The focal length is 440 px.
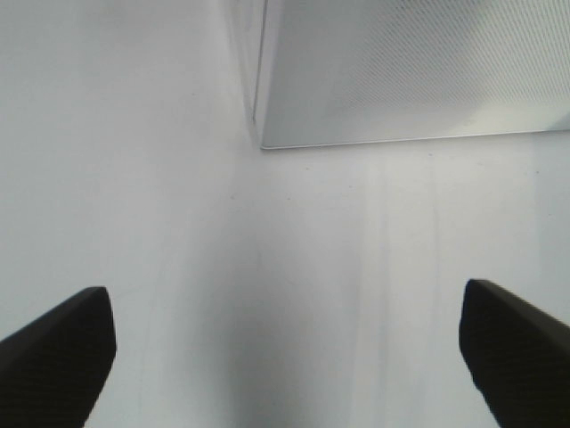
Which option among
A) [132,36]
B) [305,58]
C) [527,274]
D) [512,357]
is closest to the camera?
[512,357]

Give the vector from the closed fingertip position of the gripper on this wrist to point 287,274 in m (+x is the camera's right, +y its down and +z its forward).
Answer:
(0.003, 0.033, 0.234)

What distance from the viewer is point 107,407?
308 millimetres

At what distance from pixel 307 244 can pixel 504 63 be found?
0.638ft

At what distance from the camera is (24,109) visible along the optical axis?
377mm

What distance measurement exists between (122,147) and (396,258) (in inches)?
9.86

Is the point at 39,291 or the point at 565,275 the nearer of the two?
the point at 39,291

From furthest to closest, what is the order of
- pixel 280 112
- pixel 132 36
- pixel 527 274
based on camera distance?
pixel 132 36
pixel 527 274
pixel 280 112

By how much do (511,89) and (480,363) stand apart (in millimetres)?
281

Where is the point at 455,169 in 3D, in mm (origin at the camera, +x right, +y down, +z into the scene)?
(158, -23, 406)

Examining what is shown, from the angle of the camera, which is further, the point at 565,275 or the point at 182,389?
the point at 565,275

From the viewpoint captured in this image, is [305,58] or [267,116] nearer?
[305,58]

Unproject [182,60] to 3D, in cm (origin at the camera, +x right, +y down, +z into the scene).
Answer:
(-9.5, -12.6, 41.3)

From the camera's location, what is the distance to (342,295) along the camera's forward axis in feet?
1.163

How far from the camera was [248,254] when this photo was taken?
1.171 ft

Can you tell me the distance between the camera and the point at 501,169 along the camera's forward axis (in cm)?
41.3

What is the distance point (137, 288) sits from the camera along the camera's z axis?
33.8cm

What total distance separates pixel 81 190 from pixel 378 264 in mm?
251

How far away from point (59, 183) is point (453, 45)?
0.309m

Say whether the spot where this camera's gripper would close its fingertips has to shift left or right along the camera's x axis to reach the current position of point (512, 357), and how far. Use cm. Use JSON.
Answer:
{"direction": "right", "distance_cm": 5.0}

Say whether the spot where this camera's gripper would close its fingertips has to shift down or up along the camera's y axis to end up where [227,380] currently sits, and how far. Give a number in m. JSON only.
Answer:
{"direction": "down", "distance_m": 0.104}

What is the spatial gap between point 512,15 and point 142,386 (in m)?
0.337

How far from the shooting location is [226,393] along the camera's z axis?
1.049 ft

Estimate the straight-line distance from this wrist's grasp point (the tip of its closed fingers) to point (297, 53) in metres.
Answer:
0.168

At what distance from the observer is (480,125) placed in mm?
392

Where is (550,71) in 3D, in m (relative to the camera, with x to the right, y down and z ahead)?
(0.192, -0.088, 0.318)

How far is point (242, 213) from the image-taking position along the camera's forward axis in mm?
368
